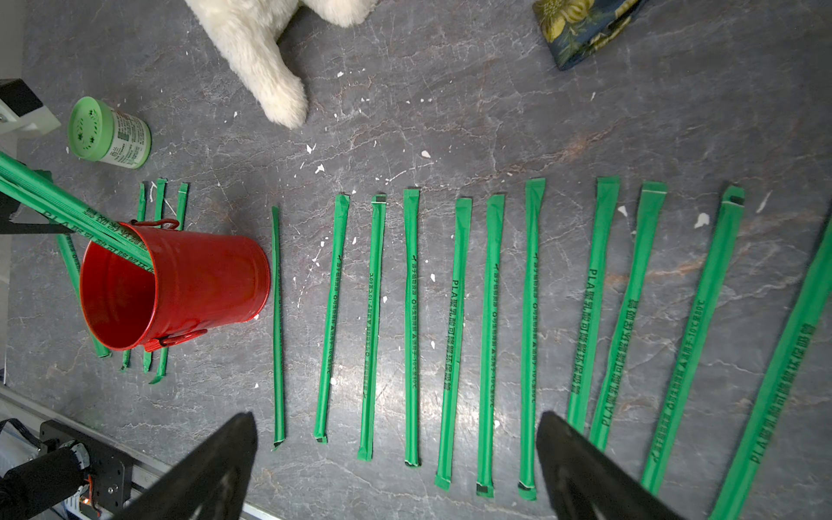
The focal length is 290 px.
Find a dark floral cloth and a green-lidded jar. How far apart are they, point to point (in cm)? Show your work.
Dark floral cloth: pixel (579, 24), depth ≈ 21.2 cm
Green-lidded jar: pixel (108, 134), depth ≈ 33.6 cm
Difference across the image ≈ 46.8 cm
Depth difference = 33.6 − 21.2 = 12.4 cm
Straight-line distance = √(difference across the image² + depth difference²) = √(46.8² + 12.4²) = 48.4 cm
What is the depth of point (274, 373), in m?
0.311
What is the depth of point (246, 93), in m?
0.330
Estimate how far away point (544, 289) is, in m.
0.234
